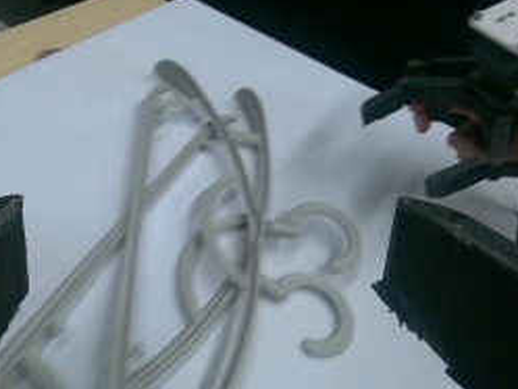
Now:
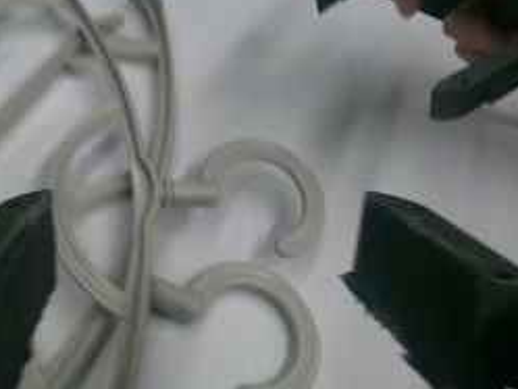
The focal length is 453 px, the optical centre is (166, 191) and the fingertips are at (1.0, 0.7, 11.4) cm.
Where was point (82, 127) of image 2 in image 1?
[217, 183]
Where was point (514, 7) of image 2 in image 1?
[486, 134]
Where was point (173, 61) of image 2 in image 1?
[269, 146]
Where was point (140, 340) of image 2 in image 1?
[252, 305]
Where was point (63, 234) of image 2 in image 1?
[210, 241]
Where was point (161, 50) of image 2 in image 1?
[260, 140]
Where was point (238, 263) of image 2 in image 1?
[307, 273]
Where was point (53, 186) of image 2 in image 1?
[201, 216]
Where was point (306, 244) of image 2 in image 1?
[350, 266]
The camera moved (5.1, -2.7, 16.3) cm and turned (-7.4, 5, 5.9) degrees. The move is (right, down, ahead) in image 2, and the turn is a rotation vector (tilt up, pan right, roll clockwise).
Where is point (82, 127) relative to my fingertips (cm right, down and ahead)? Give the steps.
Same point in image 1: (217, 183)
Lens distortion: small
Corrected for the turn = (217, 183) rotated by (7.4, -5, -5.9) degrees = (173, 121)
Shift in x = 173 - 82 = 91 px
Pixels from centre = 173 - 166 = 7 px
Depth = (focal length * move right - pixels from centre * move ahead) / shift = (453 * 5.1 - 7 * 16.3) / 91 = (2310.3 - 114.1) / 91 = 2196.2 / 91 = 24.1 cm
Right of the camera = (x - centre x) * depth / focal length = (82 - 166) * 24.1 / 453 = -4.5 cm
Down from the camera = (y - centre y) * depth / focal length = (127 - 191) * 24.1 / 453 = -3.4 cm
Offset = (right, down, depth) - fingertips = (-4.5, -3.4, 24.1) - (1.0, 0.7, 11.4) = (-5.5, -4.1, 12.7) cm
If I closed now, would that point be between the fingertips? no
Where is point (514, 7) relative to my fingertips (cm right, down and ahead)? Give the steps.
Same point in image 1: (486, 134)
Lens distortion: small
Corrected for the turn = (486, 134) rotated by (7.4, -5, -5.9) degrees = (428, 48)
Shift in x = 428 - 514 = -86 px
Pixels from centre = 428 - 166 = 262 px
Depth = (focal length * move right - pixels from centre * move ahead) / shift = (453 * 5.1 - 262 * 16.3) / (-86) = (2310.3 - 4270.6) / (-86) = -1960.3 / (-86) = 22.8 cm
Right of the camera: about 17.7 cm
Down from the camera: about -9.4 cm
Offset = (right, down, depth) - fingertips = (17.7, -9.4, 22.8) - (1.0, 0.7, 11.4) = (16.7, -10.1, 11.4) cm
If I closed now, would that point be between the fingertips? no
